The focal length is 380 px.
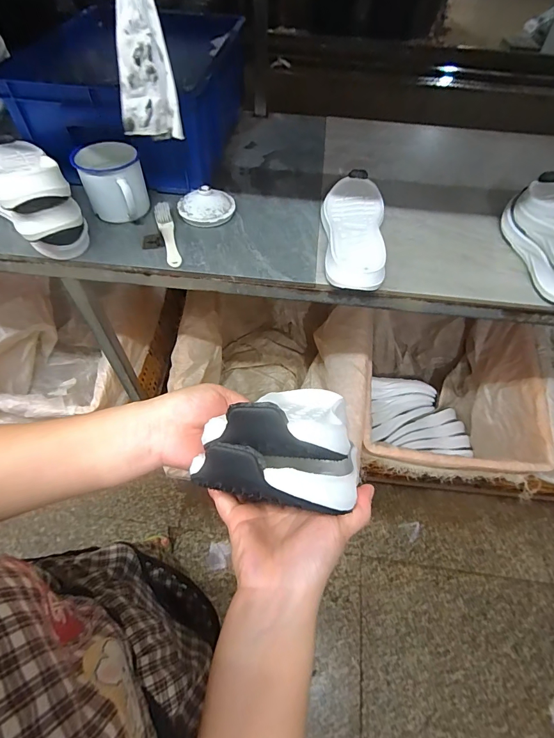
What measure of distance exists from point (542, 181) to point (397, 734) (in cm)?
136.1

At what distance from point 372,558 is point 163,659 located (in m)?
1.071

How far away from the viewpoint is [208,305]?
954mm

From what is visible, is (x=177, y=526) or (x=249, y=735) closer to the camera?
(x=249, y=735)

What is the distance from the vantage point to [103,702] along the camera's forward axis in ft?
0.666

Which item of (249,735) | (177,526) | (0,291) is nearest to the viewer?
(249,735)

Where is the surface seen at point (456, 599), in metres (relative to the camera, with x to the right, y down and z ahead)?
(0.566, 0.727, 1.193)

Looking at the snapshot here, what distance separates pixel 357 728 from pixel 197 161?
1.423 meters

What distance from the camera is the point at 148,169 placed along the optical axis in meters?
0.688

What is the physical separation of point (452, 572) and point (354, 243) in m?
1.163

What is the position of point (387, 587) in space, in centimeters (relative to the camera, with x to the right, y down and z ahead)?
(35.0, 69.3, 120.0)

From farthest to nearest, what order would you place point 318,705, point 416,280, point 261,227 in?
point 318,705, point 261,227, point 416,280

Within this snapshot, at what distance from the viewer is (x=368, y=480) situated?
131.9 centimetres

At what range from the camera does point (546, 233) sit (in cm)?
58.7

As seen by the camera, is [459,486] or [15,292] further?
[459,486]

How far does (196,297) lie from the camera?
929 mm

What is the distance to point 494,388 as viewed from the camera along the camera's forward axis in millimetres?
1127

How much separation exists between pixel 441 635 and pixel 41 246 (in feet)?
4.673

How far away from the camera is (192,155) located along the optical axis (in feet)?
2.226

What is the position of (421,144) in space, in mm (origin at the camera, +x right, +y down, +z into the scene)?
(341, -531, 893)

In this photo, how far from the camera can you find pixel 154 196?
74.4cm

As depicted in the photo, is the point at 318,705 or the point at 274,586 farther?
the point at 318,705

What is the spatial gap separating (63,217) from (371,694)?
4.455 feet
